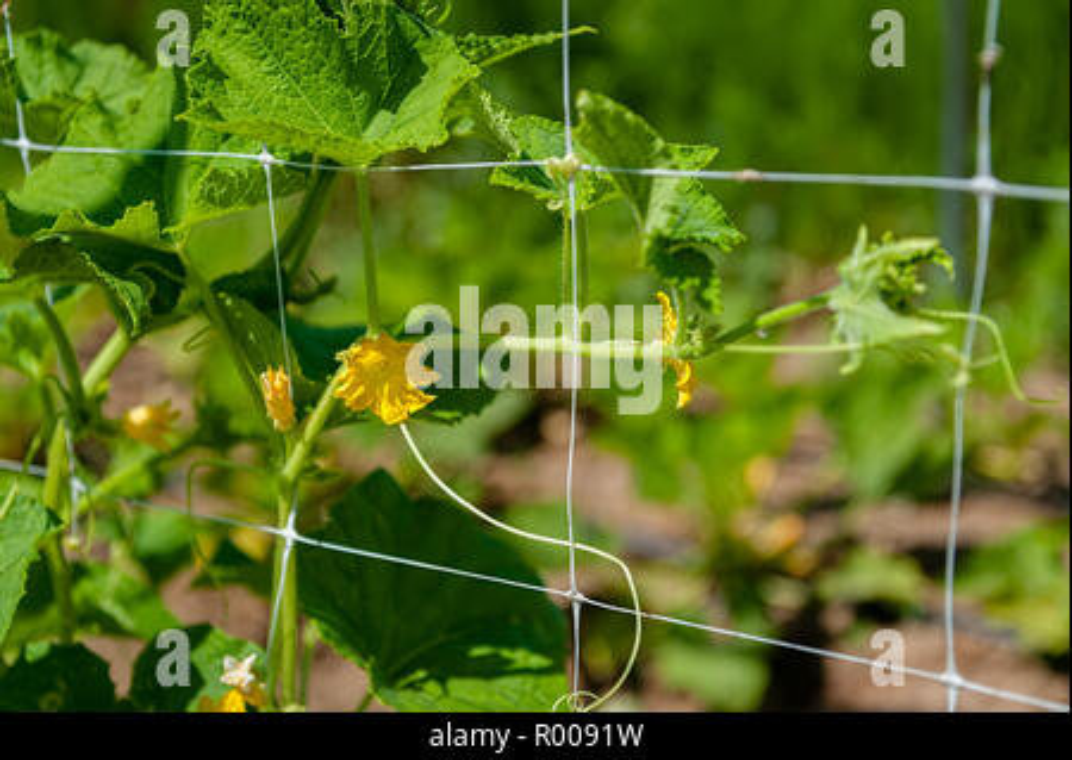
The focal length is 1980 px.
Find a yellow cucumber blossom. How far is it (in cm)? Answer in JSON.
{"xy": [677, 365], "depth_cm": 80.9}
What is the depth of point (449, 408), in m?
0.888
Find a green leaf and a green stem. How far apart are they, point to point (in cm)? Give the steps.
Green leaf: at (432, 608), depth ≈ 93.0 cm
Green stem: at (291, 580), depth ≈ 90.0 cm
Difference across the image ≈ 6.4 cm
Depth difference = 93.0 - 90.0 = 3.0 cm
Total distance = √(difference across the image² + depth difference²) = √(6.4² + 3.0²) = 7.1 cm
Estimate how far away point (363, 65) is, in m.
0.814
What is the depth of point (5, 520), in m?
0.867
